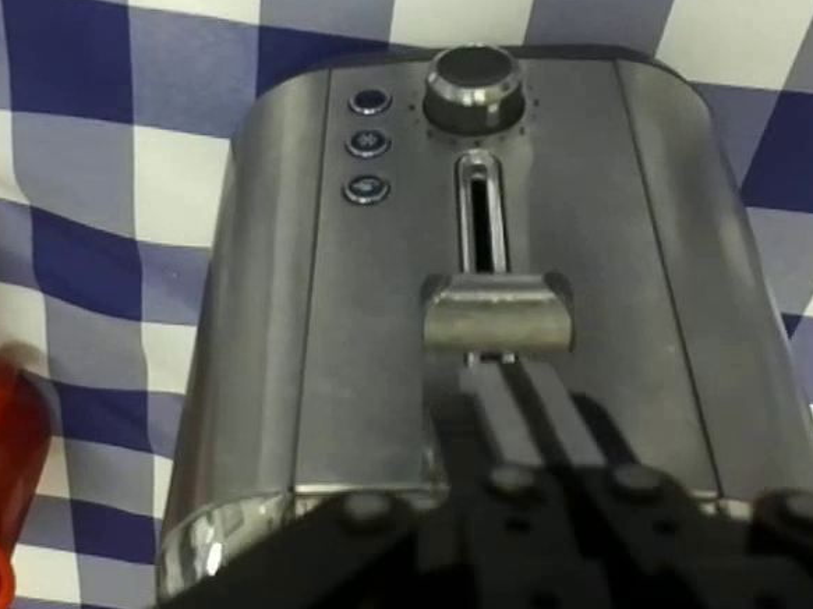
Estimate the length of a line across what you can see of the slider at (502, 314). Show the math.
Physical size ≈ 2.7 cm
Edges: (424, 314), (569, 314)
Apparent size = 569 - 424 = 145 px
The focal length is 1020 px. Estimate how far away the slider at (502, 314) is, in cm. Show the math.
Depth = focal length · physical size / apparent size = 1020 · 2.7 / 145 = 19.0 cm
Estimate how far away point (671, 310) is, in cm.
22.1
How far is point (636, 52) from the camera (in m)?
0.30
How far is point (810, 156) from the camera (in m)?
0.32
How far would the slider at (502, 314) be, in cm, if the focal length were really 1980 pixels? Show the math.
Depth = focal length · physical size / apparent size = 1980 · 2.7 / 145 = 36.9 cm
